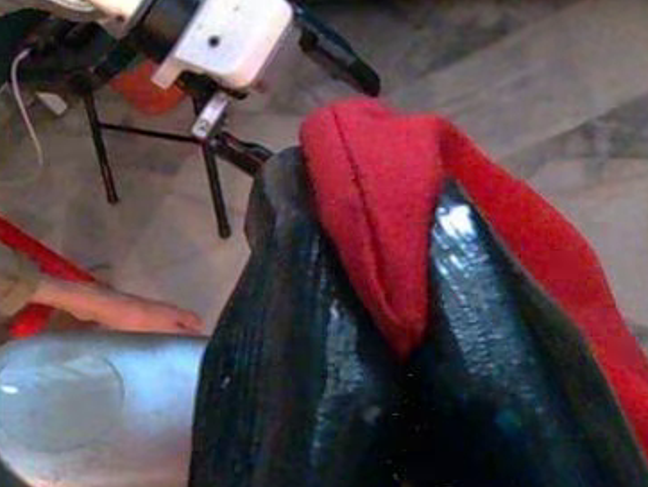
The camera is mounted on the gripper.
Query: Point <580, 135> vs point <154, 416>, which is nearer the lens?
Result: point <154, 416>
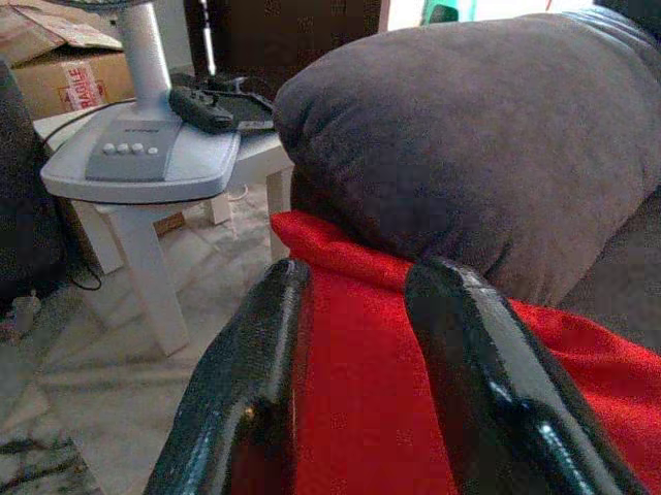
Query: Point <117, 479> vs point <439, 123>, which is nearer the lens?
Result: point <439, 123>
